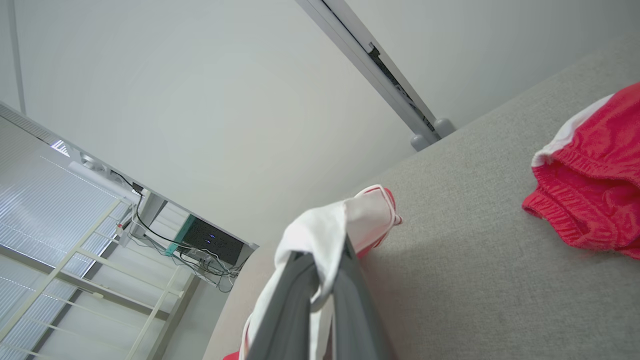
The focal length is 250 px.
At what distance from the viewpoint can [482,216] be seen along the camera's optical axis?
0.263m

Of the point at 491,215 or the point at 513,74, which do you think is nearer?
the point at 491,215

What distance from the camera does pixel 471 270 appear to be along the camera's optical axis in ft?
0.781

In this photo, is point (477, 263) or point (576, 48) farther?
point (576, 48)

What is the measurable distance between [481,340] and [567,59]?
0.452 meters

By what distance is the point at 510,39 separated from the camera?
1.234 feet

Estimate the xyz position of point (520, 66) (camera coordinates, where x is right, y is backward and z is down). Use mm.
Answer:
(338, -396, -189)

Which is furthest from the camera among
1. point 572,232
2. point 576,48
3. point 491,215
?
point 576,48

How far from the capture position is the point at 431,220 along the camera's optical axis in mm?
310

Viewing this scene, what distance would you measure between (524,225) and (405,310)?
14.7 centimetres

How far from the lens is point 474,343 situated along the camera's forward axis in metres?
0.202

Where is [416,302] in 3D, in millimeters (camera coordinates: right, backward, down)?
(104, -260, 133)

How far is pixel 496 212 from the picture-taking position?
253 mm

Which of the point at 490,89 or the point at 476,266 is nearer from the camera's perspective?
the point at 476,266

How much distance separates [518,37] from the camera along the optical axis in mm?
370

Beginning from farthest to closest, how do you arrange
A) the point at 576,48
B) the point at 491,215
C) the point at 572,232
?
the point at 576,48, the point at 491,215, the point at 572,232

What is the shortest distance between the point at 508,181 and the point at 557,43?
0.285 metres

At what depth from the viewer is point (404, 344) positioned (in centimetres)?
24.4

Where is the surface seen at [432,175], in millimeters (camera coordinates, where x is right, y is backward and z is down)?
(164, -353, -5)

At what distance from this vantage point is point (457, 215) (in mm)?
286

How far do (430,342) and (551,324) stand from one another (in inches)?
3.93

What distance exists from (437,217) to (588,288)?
0.149 m

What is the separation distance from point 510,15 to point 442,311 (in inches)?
16.91
